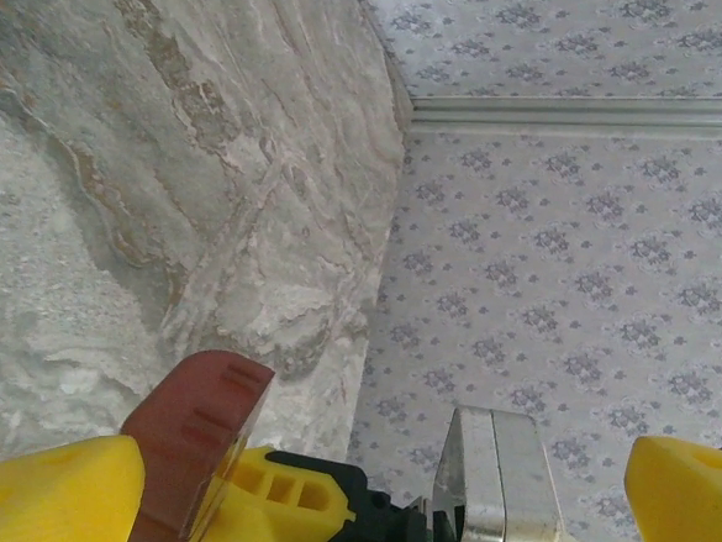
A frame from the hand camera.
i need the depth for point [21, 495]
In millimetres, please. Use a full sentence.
Looking through the camera, point [21, 495] is about 69 mm away.

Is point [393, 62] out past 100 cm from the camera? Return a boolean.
false

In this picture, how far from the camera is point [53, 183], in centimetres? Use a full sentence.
Point [53, 183] appears at a camera distance of 25.6 cm.

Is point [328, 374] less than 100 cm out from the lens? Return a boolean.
true

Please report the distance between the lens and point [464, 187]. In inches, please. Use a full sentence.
Point [464, 187] has a depth from the camera of 30.0 in.

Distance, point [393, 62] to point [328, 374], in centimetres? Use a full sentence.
The estimated distance from point [328, 374] to point [393, 62] is 42.3 cm.

